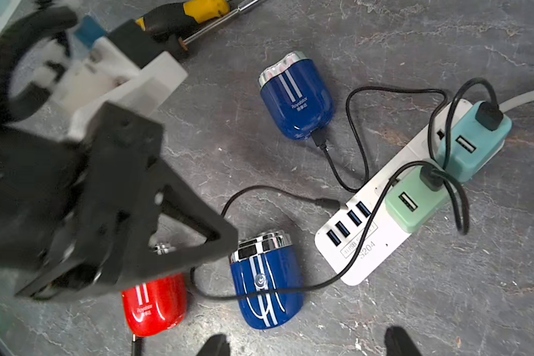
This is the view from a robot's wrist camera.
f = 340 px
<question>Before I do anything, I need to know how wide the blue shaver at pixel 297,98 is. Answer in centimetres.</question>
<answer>It's about 5.3cm across.</answer>
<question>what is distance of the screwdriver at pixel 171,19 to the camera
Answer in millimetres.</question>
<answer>That's 357mm.</answer>
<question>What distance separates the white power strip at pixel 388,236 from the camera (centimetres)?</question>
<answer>Estimated at 26.0cm.</answer>
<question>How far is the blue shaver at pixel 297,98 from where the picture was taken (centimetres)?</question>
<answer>It's 30.0cm away.</answer>
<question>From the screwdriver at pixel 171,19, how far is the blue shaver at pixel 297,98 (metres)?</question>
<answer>Best guess: 0.168m.</answer>
